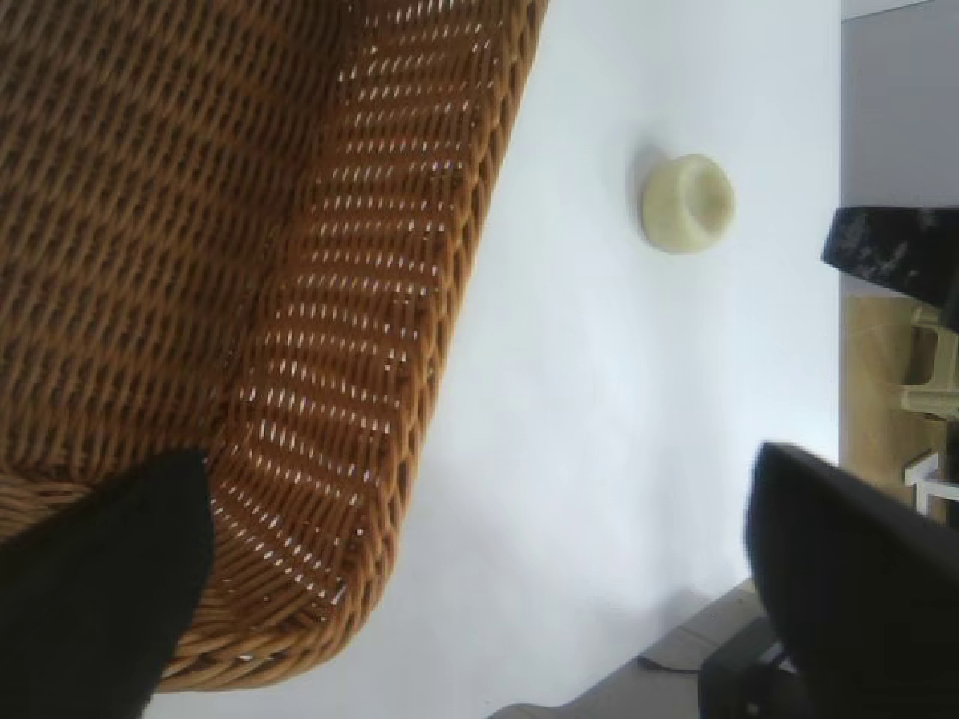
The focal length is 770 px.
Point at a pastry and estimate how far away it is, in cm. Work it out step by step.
Pixel: (688, 202)
Opposite edges: (687, 155), (687, 253)
Size in the image = 253 - 155 = 98 px
Real size ≈ 5.9 cm
Distance = focal length × real size / size in the image = 770 × 5.9 / 98 = 46.4 cm
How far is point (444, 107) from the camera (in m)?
0.28
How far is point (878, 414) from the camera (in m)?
2.44
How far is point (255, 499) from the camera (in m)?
0.27
